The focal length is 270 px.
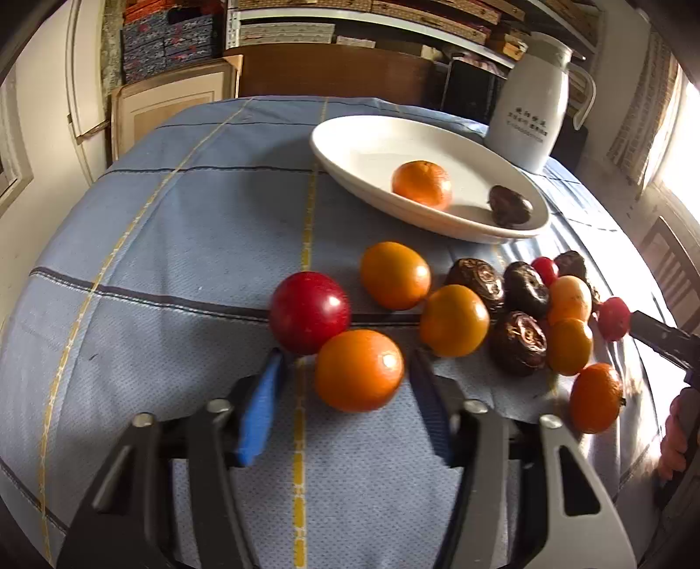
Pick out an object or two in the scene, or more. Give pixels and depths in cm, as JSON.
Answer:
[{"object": "plate", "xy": [350, 145], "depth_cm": 27.1}, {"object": "cloth", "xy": [175, 228], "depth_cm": 17.5}, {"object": "plum", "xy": [309, 312], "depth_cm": 11.1}]

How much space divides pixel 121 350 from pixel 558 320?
279 millimetres

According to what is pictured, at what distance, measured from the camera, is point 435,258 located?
0.19m

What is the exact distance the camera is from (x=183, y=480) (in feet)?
0.26

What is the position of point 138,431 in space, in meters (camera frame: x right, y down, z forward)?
(-0.061, 0.042, 0.053)

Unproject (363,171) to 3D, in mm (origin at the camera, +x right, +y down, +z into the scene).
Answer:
(16, -115, 248)

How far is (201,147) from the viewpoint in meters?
0.27

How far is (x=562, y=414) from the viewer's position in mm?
116

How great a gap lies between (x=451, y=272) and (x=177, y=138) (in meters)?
0.39

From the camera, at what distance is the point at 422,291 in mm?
138

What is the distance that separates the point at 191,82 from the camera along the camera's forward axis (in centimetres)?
71.0

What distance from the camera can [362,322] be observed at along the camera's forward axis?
14.6 centimetres

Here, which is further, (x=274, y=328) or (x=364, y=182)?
(x=364, y=182)

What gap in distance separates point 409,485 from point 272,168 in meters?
0.27

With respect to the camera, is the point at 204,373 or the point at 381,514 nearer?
the point at 381,514

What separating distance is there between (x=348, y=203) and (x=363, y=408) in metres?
0.17

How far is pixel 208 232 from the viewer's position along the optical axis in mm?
176

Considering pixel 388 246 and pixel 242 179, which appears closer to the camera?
pixel 388 246
